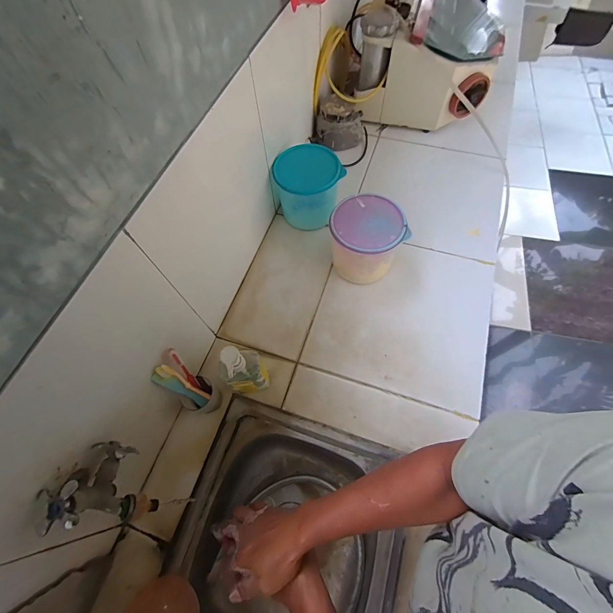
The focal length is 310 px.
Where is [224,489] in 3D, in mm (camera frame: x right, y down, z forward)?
(-165, 368, 632)

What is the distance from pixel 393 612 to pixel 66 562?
503 mm

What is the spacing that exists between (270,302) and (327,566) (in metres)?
0.561

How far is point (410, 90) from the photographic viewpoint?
0.903 m

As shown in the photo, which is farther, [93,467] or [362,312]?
[362,312]

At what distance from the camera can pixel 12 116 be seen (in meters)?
0.258

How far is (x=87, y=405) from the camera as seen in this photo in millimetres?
443

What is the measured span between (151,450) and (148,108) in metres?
0.575

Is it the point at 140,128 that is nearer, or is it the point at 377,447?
the point at 140,128

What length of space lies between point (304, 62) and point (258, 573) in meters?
1.204

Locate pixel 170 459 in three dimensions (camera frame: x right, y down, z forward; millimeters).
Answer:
(-267, 302, 619)

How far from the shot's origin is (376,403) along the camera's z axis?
2.170 feet

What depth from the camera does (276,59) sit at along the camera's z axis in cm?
96.3

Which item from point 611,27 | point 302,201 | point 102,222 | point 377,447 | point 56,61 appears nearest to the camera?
point 56,61

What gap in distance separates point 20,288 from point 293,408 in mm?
500

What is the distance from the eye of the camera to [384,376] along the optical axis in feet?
2.235

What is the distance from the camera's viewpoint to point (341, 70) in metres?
1.009

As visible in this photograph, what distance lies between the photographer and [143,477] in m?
0.594

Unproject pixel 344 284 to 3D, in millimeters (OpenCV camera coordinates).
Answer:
(95, -55, 783)

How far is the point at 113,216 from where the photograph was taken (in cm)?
37.9

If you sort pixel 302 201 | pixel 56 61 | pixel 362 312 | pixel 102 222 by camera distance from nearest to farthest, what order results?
pixel 56 61, pixel 102 222, pixel 362 312, pixel 302 201

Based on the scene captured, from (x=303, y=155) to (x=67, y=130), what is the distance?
55.0cm

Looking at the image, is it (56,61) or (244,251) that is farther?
(244,251)
